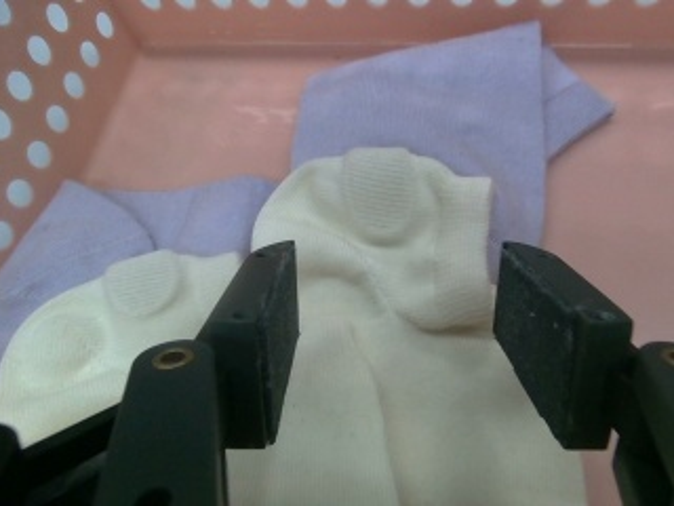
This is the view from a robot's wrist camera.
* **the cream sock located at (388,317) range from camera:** 12.3 centimetres
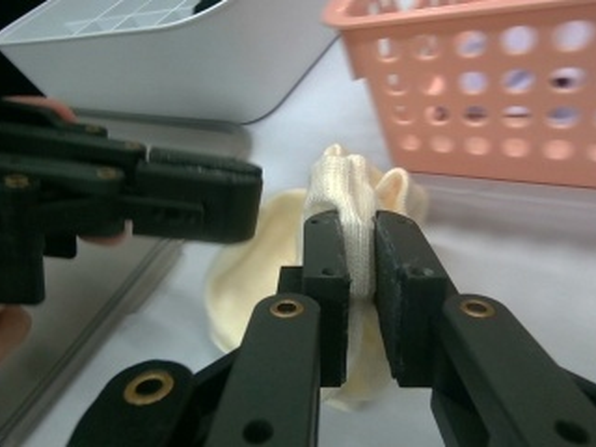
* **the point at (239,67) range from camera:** 25.3 centimetres
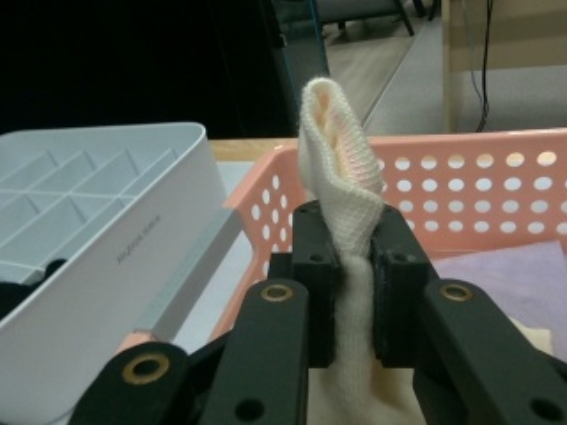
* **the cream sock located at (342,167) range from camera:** 10.3 centimetres
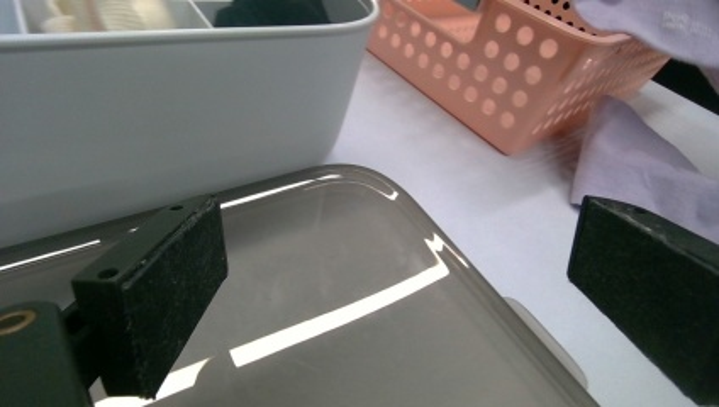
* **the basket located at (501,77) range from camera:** 22.4 centimetres
